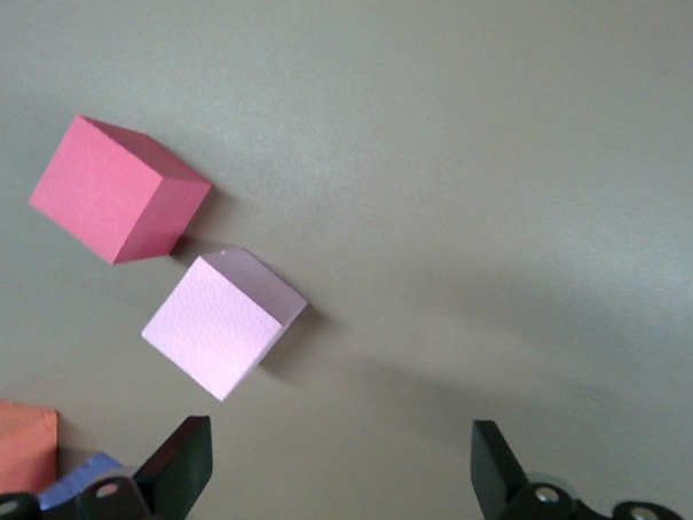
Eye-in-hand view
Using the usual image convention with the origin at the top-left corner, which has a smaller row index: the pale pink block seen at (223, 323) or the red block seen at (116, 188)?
the red block
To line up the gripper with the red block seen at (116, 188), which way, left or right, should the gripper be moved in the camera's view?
left
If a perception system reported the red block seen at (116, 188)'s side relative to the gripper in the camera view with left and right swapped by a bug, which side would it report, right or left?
right
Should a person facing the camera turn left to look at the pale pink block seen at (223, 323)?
no
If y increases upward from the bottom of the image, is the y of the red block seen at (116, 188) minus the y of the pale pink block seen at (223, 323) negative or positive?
positive
